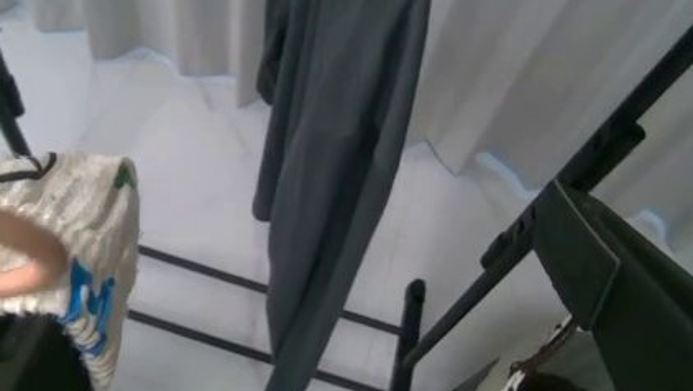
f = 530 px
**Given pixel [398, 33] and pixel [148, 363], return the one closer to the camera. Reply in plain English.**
Pixel [398, 33] is nearer the lens.

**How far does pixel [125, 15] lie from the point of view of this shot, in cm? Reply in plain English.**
I'd estimate 136.1 cm.

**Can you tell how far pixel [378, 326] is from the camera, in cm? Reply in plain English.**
It's roughly 114.7 cm from the lens.

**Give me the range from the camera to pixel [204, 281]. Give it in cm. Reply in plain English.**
I'd estimate 111.8 cm.

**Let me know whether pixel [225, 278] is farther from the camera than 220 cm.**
nope

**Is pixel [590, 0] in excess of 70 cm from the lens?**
yep

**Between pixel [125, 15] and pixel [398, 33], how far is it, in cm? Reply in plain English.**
About 127.2 cm, straight-line.

